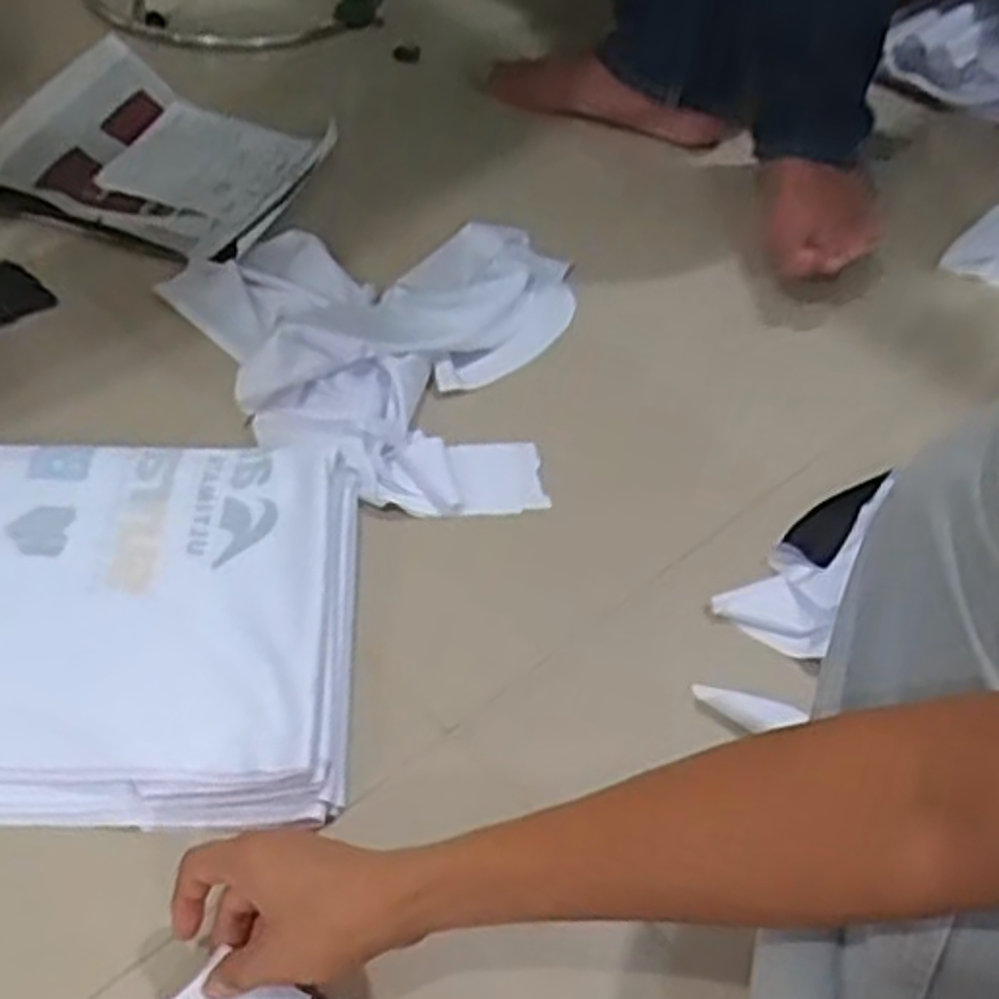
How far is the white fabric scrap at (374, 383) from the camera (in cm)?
88.1
